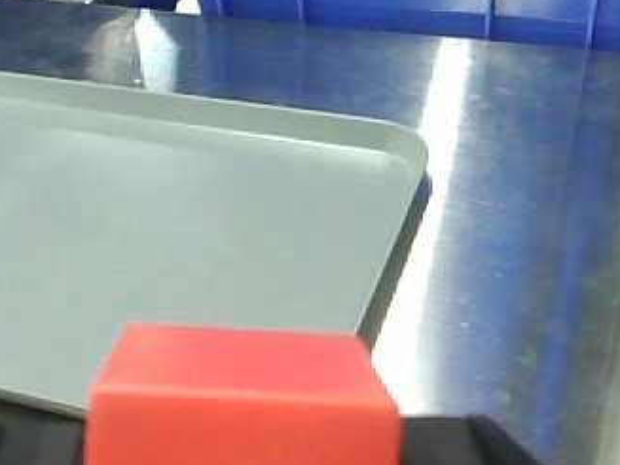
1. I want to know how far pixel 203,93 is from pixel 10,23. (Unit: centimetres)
19.8 cm
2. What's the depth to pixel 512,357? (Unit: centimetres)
42.2 cm
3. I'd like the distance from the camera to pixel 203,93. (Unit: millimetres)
605 mm
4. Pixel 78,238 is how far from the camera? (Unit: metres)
0.491 m
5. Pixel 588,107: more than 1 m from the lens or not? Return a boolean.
false
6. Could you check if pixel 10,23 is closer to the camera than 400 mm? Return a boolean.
false
